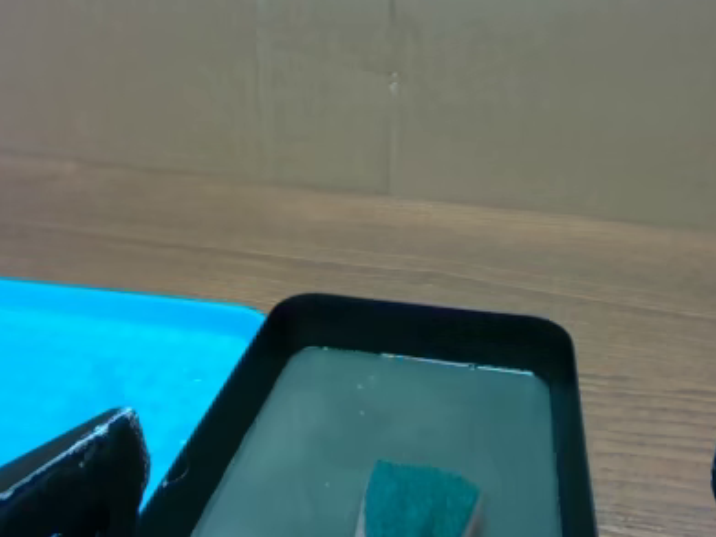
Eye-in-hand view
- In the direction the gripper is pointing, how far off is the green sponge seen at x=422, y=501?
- 128 millimeters ahead.
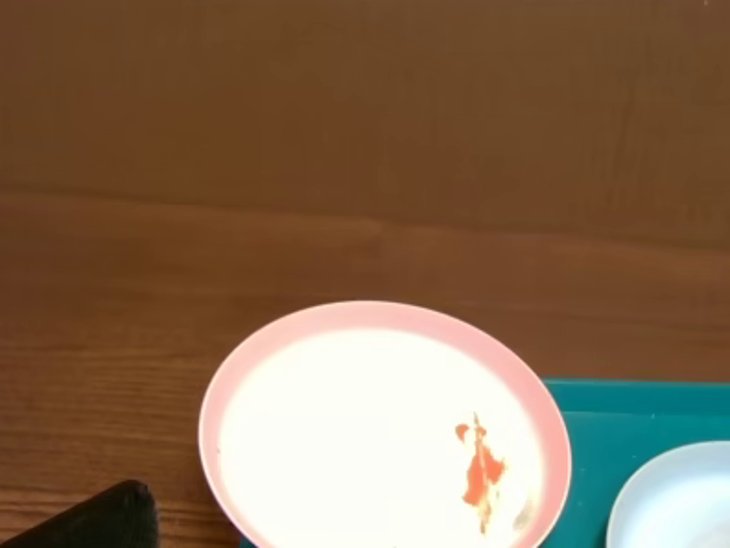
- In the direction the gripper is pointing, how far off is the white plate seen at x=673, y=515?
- 148 millimeters ahead.
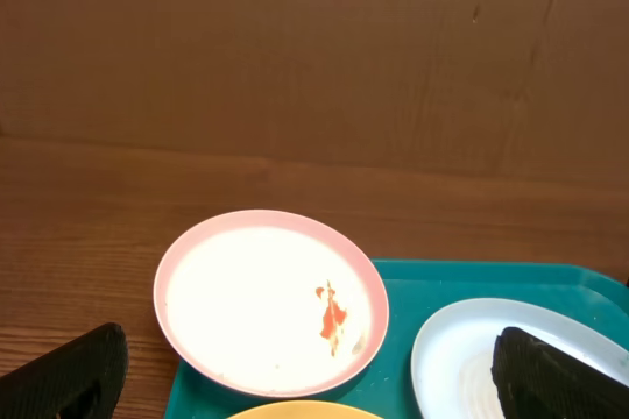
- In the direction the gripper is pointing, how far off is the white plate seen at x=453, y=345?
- 148 millimeters ahead.
